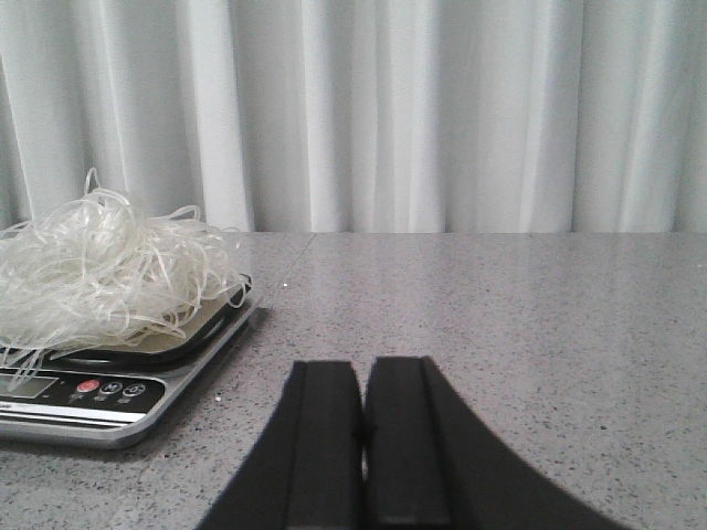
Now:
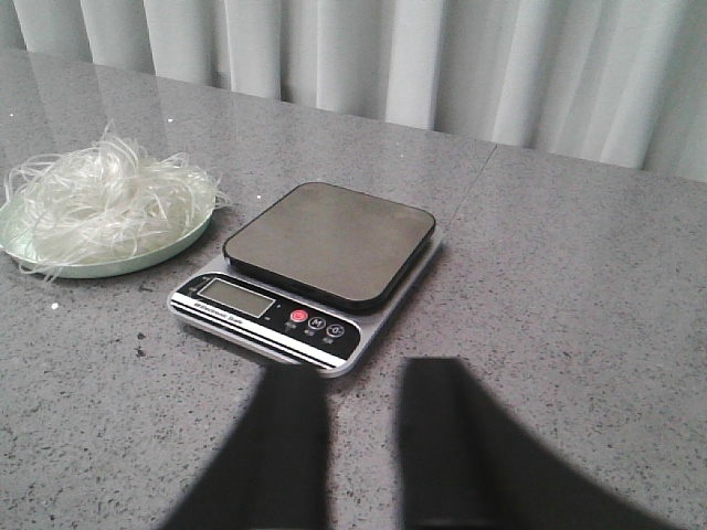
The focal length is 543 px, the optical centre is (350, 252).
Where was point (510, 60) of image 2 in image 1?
[310, 155]
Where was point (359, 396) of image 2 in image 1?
[169, 456]
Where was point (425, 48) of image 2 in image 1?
[231, 156]
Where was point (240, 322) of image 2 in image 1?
[8, 407]
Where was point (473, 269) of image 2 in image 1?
[299, 323]
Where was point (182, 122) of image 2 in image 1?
out of view
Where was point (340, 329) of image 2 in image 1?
[141, 387]
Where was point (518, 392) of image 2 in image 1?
hidden
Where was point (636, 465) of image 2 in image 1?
hidden
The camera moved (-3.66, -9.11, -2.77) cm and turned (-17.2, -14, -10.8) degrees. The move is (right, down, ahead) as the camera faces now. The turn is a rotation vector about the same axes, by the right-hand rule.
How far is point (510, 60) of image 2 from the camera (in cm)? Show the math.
Match in image 1: (310, 155)
Lens distortion: small
With the camera's turn undone = (310, 155) rotated by (17.2, 14, 10.8) degrees = (485, -25)
Shift in y = -25 - 60 = -85 px
Pixels from centre = -25 - 252 = -277 px
Depth = (focal length · move down - pixels from centre · move ahead) / shift = (543 · (-9.11) - (-277) · (-2.77)) / (-85) = (-4946.73 - 767.29) / (-85) = -5714.02 / (-85) = 67.2 cm
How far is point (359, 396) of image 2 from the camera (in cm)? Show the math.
Match in image 1: (169, 456)
Lens distortion: small
With the camera's turn undone = (169, 456) rotated by (17.2, 14, 10.8) degrees = (297, 257)
Shift in y = 257 - 396 = -139 px
Pixels from centre = 257 - 252 = 5 px
Depth = (focal length · move down - pixels from centre · move ahead) / shift = (543 · (-9.11) - 5 · (-2.77)) / (-139) = (-4946.73 - (-13.85)) / (-139) = -4932.88 / (-139) = 35.5 cm
